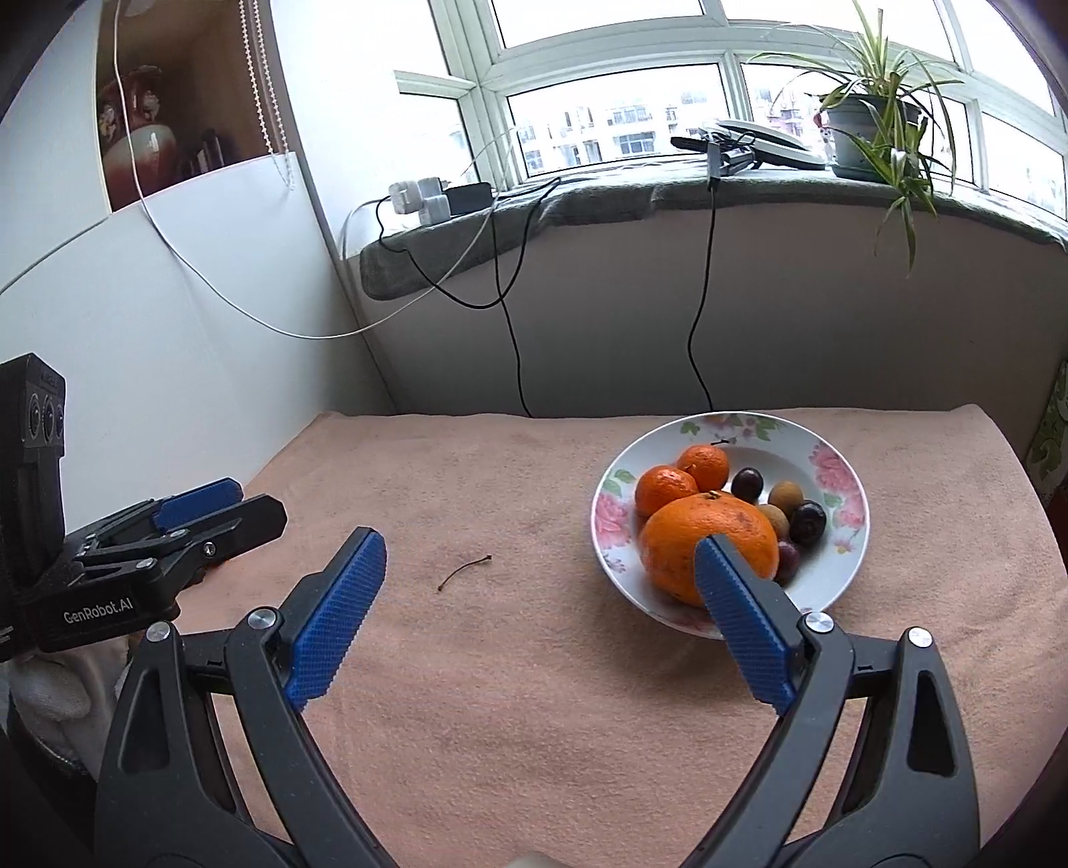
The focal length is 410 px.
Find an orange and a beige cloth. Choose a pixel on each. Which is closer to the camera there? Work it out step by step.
Orange: pixel (661, 483), depth ≈ 23.6 cm
Beige cloth: pixel (509, 712), depth ≈ 17.9 cm
Depths: 17.9 < 23.6
Closer: beige cloth
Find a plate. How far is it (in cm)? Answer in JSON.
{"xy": [784, 450], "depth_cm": 25.6}
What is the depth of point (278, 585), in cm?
28.8
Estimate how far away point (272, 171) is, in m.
0.408
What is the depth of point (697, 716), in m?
0.154
